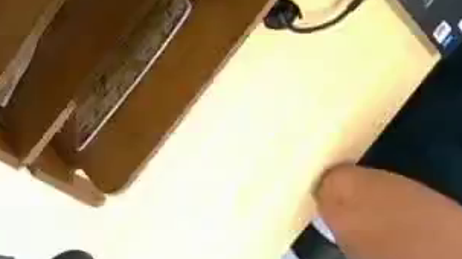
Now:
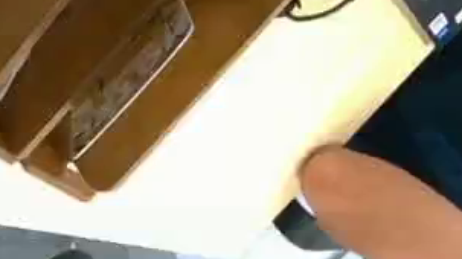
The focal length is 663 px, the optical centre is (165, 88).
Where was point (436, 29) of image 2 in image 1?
[440, 38]
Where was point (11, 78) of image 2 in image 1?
[14, 82]
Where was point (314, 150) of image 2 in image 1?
[326, 170]
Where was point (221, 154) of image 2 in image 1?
[233, 176]
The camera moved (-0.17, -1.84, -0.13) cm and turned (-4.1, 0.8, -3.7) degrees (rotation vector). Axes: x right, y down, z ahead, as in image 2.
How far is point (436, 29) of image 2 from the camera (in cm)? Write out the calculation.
Match in image 1: (440, 38)
Lens distortion: small
Corrected for the turn = (440, 38) rotated by (4.1, -0.8, 3.7) degrees = (435, 8)
Disparity in y = 8 − 29 = -21 px
Pixels from centre = 8 − 88 = -80 px
Depth = (focal length × move down − pixels from centre × move ahead) ÷ disparity = (663 × (-1.84) − (-80) × (-0.13)) ÷ (-21) = (-1219.92 − 10.4) ÷ (-21) = -1230.32 ÷ (-21) = 58.6 cm
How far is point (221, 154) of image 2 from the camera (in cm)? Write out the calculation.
Match in image 1: (233, 176)
Lens distortion: small
Corrected for the turn = (233, 176) rotated by (4.1, -0.8, 3.7) degrees = (219, 132)
Disparity in y = 132 − 154 = -22 px
Pixels from centre = 132 − 88 = 44 px
Depth = (focal length × move down − pixels from centre × move ahead) ÷ disparity = (663 × (-1.84) − 44 × (-0.13)) ÷ (-22) = (-1219.92 − (-5.72)) ÷ (-22) = -1214.2 ÷ (-22) = 55.2 cm
